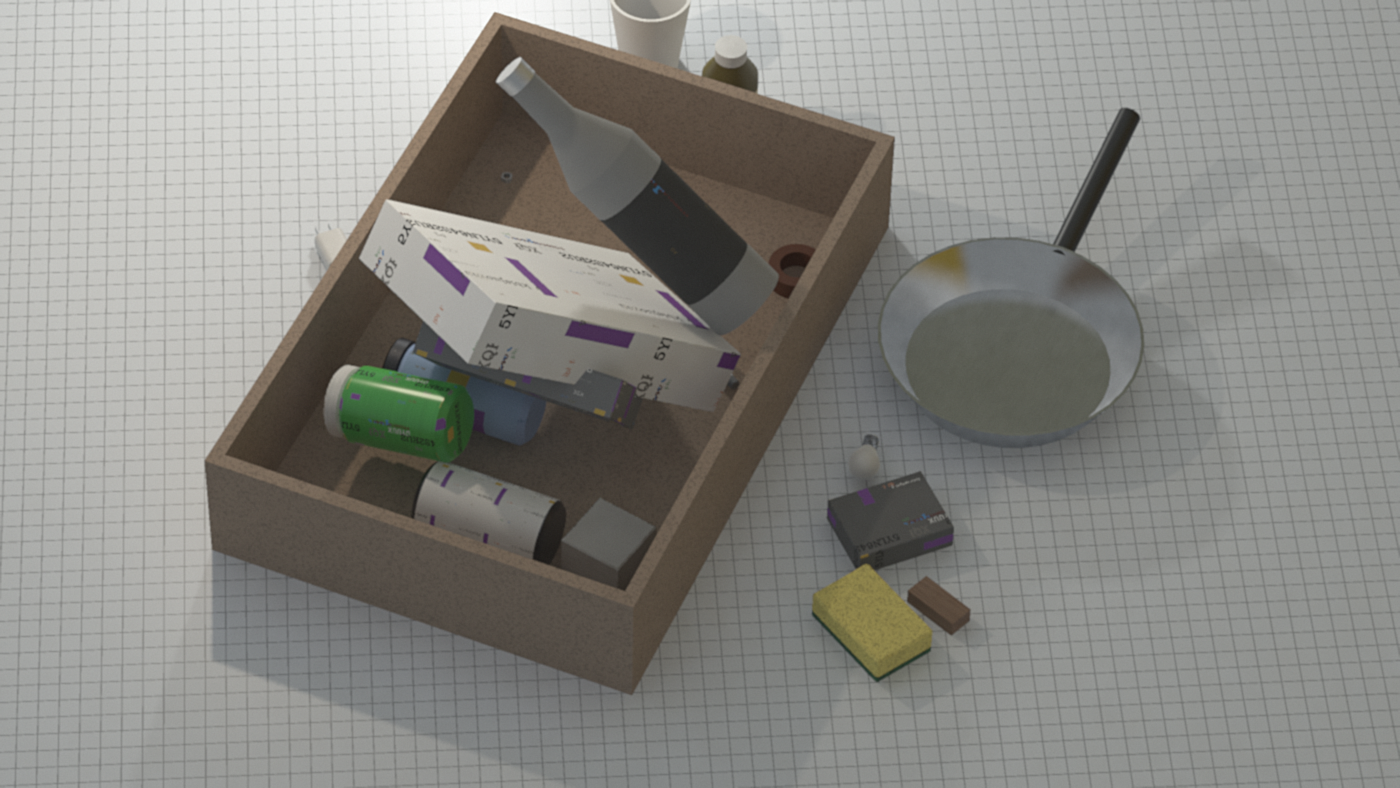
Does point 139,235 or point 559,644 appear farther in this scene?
point 139,235

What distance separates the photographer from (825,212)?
468.4 centimetres

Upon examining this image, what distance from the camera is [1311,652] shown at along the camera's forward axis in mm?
4360

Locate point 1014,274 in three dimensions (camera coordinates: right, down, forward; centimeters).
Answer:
(28.8, -10.9, 462.4)

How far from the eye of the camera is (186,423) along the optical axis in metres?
4.51

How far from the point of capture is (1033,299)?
4621mm

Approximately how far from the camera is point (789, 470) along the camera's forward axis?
14.715 feet

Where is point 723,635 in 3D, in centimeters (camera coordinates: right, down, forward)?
(2.0, 20.8, 436.0)

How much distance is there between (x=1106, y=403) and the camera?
4.51 m

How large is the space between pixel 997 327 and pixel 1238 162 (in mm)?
320

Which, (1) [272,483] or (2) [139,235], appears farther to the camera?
(2) [139,235]

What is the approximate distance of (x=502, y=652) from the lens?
4.34 m

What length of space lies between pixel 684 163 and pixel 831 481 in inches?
15.70

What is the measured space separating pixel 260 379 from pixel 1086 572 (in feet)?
2.43

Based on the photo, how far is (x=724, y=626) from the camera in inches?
171.92

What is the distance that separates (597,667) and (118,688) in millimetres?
409

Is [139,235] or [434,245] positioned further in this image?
[139,235]
